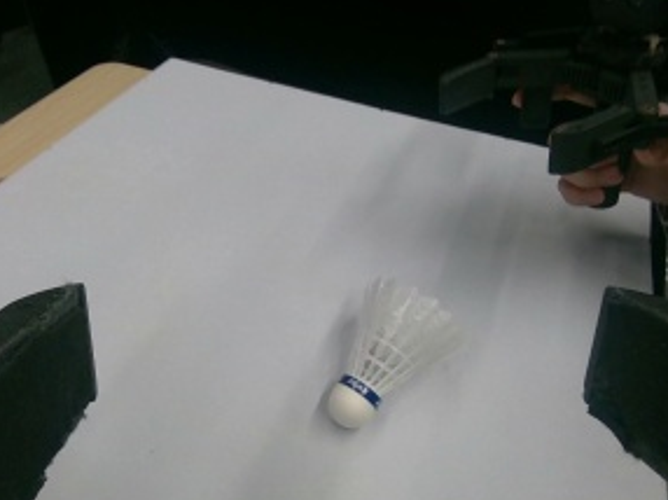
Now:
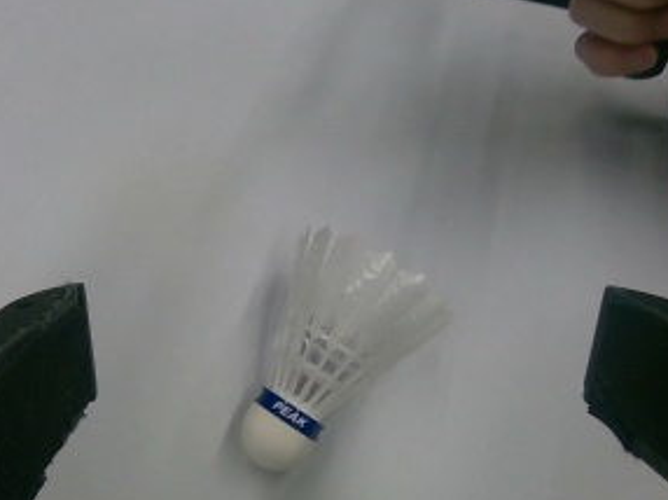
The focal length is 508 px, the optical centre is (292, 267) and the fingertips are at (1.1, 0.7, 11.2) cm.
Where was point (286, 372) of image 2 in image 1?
[360, 364]
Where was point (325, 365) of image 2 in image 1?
[387, 363]
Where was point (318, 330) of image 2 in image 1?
[381, 339]
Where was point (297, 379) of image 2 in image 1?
[368, 369]
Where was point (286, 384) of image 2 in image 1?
[360, 371]
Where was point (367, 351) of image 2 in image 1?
[414, 356]
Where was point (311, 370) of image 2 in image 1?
[378, 365]
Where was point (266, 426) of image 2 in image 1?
[345, 396]
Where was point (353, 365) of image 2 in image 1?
[405, 365]
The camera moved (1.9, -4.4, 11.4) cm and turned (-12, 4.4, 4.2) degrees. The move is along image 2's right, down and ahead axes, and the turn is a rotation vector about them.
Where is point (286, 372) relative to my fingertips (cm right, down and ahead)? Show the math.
Same point in image 1: (360, 364)
Lens distortion: small
Without the rotation = (360, 364) rotated by (12, -4.4, -4.2) degrees = (323, 252)
Disparity in y = 252 - 372 = -120 px
Pixels from centre = 252 - 267 = -15 px
Depth = (focal length · move down - pixels from centre · move ahead) / disparity = (508 · (-4.4) - (-15) · 11.4) / (-120) = (-2235.2 - (-171)) / (-120) = -2064.2 / (-120) = 17.2 cm
Right of the camera = (x - centre x) · depth / focal length = (286 - 292) · 17.2 / 508 = -0.2 cm
Down from the camera = (y - centre y) · depth / focal length = (372 - 267) · 17.2 / 508 = 3.6 cm
Offset = (right, down, depth) - fingertips = (-0.2, 3.6, 17.2) - (1.1, 0.7, 11.2) = (-1.3, 2.9, 6.0) cm
Is that point where the fingertips would close? no
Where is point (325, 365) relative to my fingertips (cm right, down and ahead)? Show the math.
Same point in image 1: (387, 363)
Lens distortion: small
Without the rotation = (387, 363) rotated by (12, -4.4, -4.2) degrees = (349, 249)
Disparity in y = 249 - 365 = -116 px
Pixels from centre = 249 - 267 = -18 px
Depth = (focal length · move down - pixels from centre · move ahead) / disparity = (508 · (-4.4) - (-18) · 11.4) / (-116) = (-2235.2 - (-205.2)) / (-116) = -2030 / (-116) = 17.5 cm
Right of the camera = (x - centre x) · depth / focal length = (325 - 292) · 17.5 / 508 = 1.1 cm
Down from the camera = (y - centre y) · depth / focal length = (365 - 267) · 17.5 / 508 = 3.4 cm
Offset = (right, down, depth) - fingertips = (1.1, 3.4, 17.5) - (1.1, 0.7, 11.2) = (0.0, 2.7, 6.3) cm
Is that point where the fingertips would close? no
